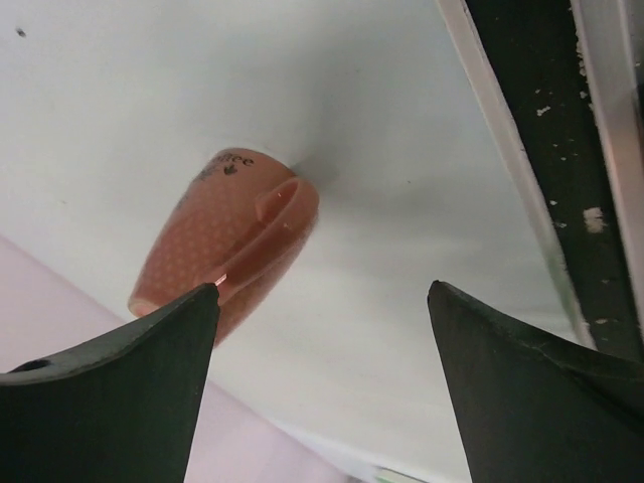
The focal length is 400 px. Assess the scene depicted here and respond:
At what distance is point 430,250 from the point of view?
0.667ft

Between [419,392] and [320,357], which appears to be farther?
[320,357]

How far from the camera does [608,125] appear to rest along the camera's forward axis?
0.118 metres

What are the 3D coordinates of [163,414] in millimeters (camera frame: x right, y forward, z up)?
(-40, 97, -42)

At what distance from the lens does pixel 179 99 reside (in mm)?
189

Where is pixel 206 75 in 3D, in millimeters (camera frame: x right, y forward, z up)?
(-52, 170, 73)

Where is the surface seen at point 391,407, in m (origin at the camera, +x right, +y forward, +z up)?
(0.076, 0.458, -0.191)

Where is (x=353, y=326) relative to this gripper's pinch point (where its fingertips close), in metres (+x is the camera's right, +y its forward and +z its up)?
(0.023, 0.168, -0.050)

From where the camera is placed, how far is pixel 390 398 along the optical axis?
0.434 metres

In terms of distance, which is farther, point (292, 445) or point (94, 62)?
point (292, 445)

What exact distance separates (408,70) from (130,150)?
18.7cm

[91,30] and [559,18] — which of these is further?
[91,30]

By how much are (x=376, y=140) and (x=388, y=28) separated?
0.149 ft

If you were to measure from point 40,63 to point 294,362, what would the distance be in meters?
0.377

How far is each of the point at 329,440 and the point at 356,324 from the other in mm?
626

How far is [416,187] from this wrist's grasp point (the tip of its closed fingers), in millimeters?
63

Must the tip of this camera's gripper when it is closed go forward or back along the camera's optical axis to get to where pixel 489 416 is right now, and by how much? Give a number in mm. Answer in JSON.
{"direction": "back", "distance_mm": 56}

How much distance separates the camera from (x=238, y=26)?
5.69 inches

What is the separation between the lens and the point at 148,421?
0.292 feet

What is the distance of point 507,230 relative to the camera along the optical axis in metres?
0.171

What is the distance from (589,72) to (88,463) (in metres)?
0.151

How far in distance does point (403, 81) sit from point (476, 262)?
0.331 feet

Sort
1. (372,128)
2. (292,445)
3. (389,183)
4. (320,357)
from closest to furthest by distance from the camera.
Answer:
(372,128)
(389,183)
(320,357)
(292,445)

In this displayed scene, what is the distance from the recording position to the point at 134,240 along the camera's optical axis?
36.8 cm

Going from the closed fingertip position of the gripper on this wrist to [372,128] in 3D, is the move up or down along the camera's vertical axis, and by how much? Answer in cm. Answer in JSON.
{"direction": "up", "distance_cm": 6.3}

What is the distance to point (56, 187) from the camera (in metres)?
0.343

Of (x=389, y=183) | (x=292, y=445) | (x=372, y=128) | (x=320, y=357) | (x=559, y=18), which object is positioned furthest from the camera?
(x=292, y=445)
